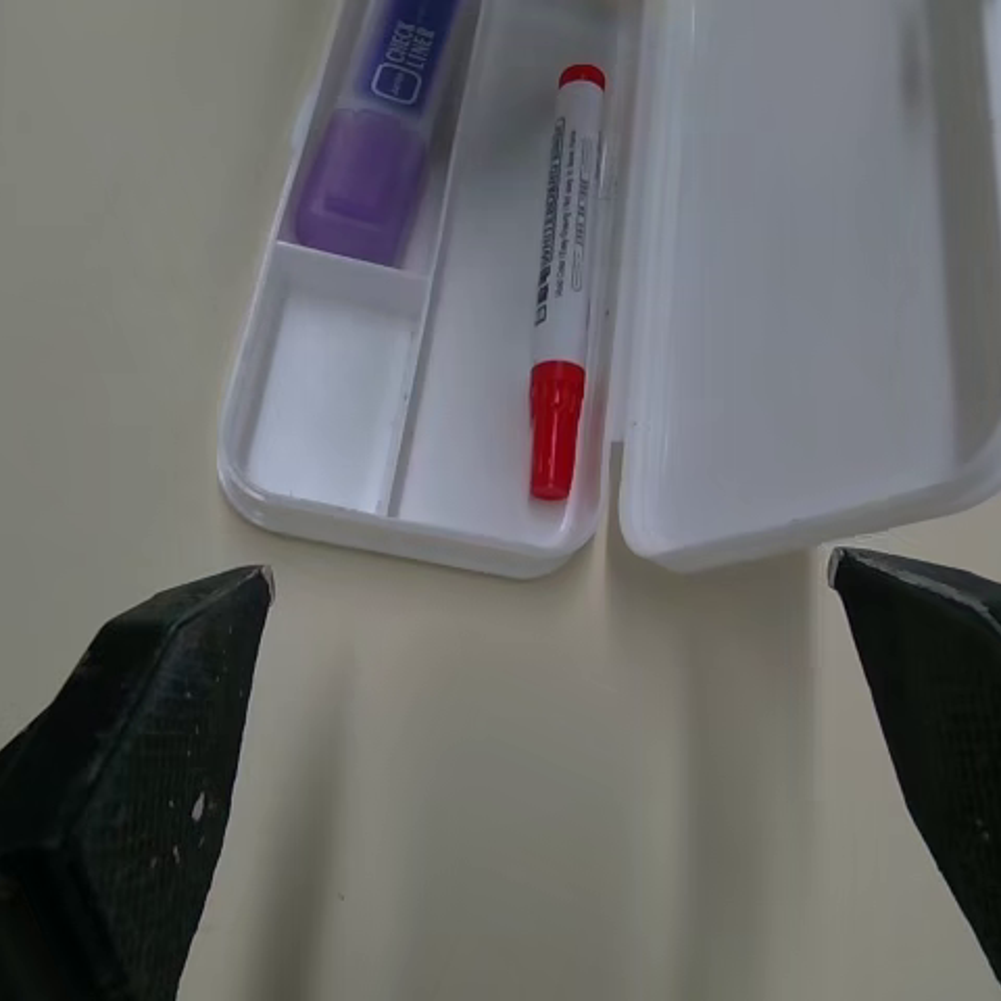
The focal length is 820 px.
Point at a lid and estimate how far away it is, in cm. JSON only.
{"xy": [837, 311], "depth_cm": 14.9}
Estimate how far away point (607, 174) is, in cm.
22.1
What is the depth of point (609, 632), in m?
0.19
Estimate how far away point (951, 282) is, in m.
0.13
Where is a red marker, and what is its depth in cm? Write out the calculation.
Location: (574, 165)
Opposite edges: (538, 280), (590, 284)
Size in pixels = √((590 - 538)² + (284 - 280)²) = 52 px
Real size ≈ 1.3 cm
Distance = focal length × real size / size in pixels = 820 × 1.3 / 52 = 20.5 cm
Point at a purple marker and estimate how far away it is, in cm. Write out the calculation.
Location: (365, 178)
Opposite edges: (334, 111), (429, 135)
Size in pixels = √((429 - 334)² + (135 - 111)²) = 98 px
Real size ≈ 2.4 cm
Distance = focal length × real size / size in pixels = 820 × 2.4 / 98 = 20.1 cm
